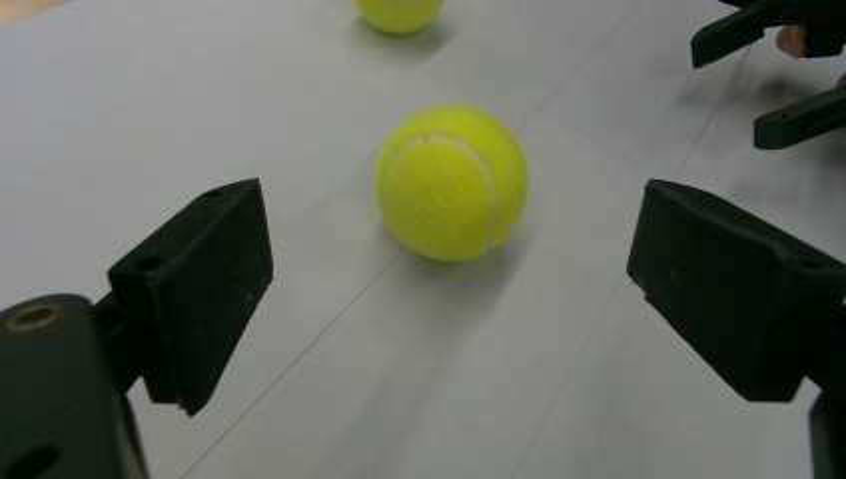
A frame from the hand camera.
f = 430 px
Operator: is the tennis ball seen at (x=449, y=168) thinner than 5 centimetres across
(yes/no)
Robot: no
